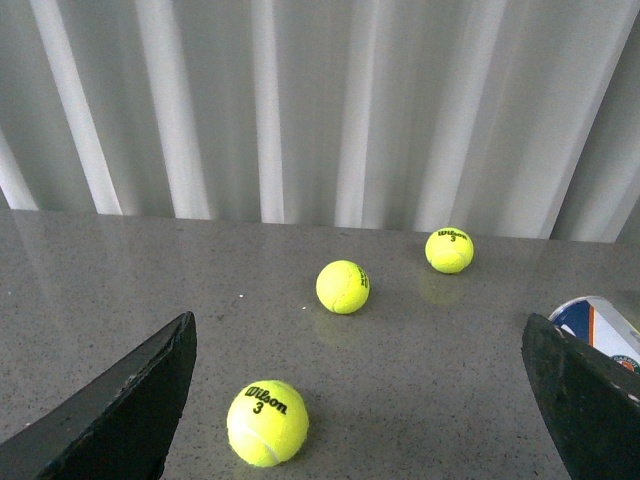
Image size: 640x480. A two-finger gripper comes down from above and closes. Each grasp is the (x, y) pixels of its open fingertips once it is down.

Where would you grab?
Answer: [[423, 247], [475, 255]]

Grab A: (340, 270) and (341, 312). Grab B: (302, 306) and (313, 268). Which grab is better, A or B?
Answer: A

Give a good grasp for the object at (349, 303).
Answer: [[309, 283], [375, 293]]

